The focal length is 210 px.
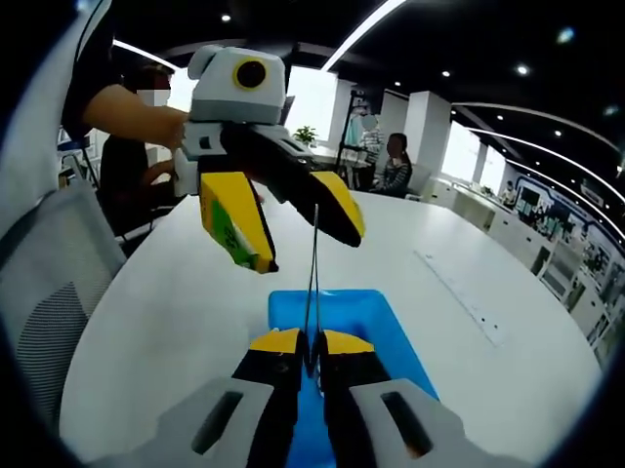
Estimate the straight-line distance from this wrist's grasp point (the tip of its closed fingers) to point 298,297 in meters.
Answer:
0.071

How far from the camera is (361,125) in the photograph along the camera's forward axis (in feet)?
5.696

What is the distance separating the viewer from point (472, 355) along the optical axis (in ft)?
0.605

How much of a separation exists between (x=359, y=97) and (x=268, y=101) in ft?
6.489

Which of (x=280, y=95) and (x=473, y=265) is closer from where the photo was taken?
(x=280, y=95)

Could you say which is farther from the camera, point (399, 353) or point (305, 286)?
point (305, 286)

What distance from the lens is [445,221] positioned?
705 mm

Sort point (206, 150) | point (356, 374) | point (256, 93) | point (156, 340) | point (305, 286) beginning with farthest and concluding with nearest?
point (305, 286) → point (156, 340) → point (256, 93) → point (206, 150) → point (356, 374)

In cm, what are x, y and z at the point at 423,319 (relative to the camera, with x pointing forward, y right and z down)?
(24.8, 15.6, 11.5)

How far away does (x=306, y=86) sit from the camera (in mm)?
3464

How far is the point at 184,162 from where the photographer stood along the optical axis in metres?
0.093

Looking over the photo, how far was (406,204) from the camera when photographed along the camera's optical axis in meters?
0.817

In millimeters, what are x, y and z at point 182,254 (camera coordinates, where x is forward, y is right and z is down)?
(284, -211, 27)

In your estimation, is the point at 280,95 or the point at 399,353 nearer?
the point at 280,95

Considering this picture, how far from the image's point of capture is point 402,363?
14.9 centimetres

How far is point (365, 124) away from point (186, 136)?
2.059m

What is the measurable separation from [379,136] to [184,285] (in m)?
2.536

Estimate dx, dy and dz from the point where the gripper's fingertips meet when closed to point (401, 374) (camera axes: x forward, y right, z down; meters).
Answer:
(0.019, 0.076, 0.062)

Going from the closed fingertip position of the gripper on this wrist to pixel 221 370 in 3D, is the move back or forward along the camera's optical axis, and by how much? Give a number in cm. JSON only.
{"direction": "forward", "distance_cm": 2.5}

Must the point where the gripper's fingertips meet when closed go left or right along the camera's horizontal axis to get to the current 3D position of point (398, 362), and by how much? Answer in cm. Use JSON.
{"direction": "right", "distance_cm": 7.5}

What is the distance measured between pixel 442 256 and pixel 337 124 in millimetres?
4310

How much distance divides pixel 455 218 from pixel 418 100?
13.011 ft

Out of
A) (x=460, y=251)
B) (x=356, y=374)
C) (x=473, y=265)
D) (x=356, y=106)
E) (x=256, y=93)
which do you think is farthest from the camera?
(x=356, y=106)

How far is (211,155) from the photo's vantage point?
0.096m

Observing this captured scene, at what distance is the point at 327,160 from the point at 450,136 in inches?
157.75

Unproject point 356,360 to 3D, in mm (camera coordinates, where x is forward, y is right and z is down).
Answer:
(74, 18, 51)

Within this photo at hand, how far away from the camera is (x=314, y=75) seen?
11.046 feet
